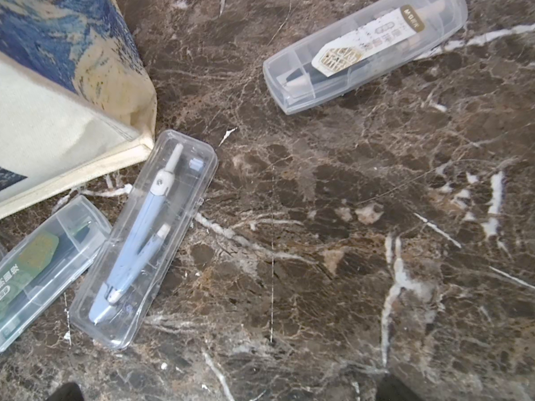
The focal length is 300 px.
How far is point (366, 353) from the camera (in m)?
0.173
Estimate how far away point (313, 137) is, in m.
0.209
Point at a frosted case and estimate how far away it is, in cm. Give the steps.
Pixel: (53, 255)
Edges: (0, 264), (44, 309)
Size in pixels = sqrt((44 - 0)^2 + (309 - 264)^2) = 63 px
Real size: about 4.4 cm
Distance from the camera = focal length * real size / size in pixels = 300 * 4.4 / 63 = 21.0 cm
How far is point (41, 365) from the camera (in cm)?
20.8
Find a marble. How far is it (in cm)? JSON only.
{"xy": [425, 229], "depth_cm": 18.2}
